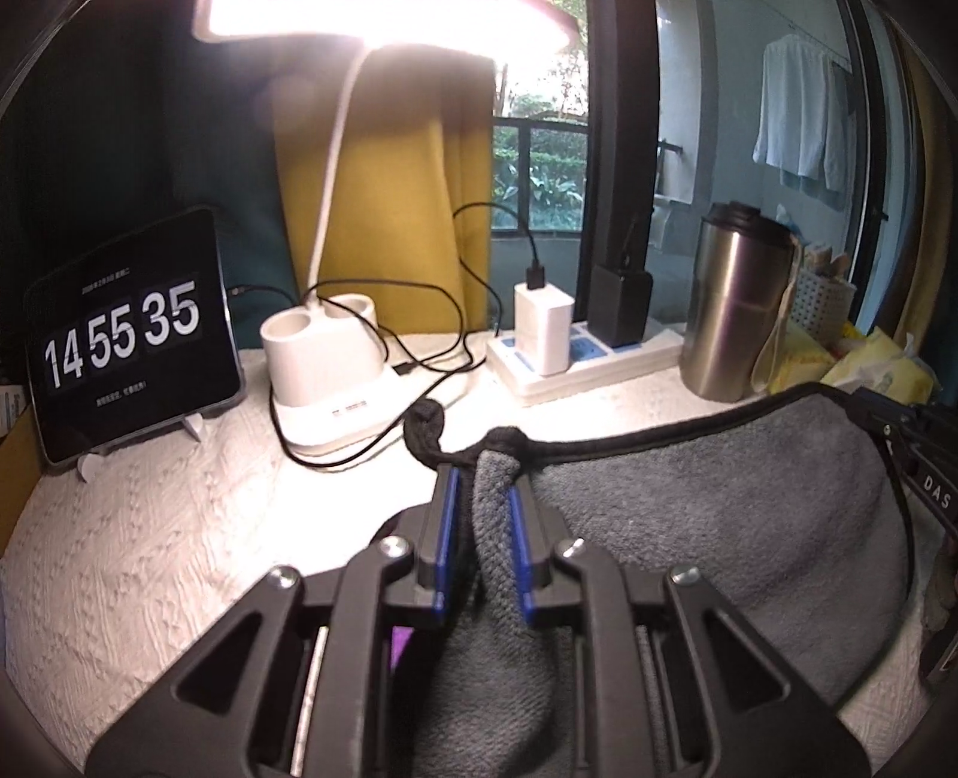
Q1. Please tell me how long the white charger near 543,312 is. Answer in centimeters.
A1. 6.6 centimeters

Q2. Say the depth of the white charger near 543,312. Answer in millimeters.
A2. 243 millimeters

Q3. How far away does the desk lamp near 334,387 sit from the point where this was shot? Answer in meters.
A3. 0.259 meters

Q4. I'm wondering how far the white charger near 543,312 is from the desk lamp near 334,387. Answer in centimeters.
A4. 16.0 centimeters

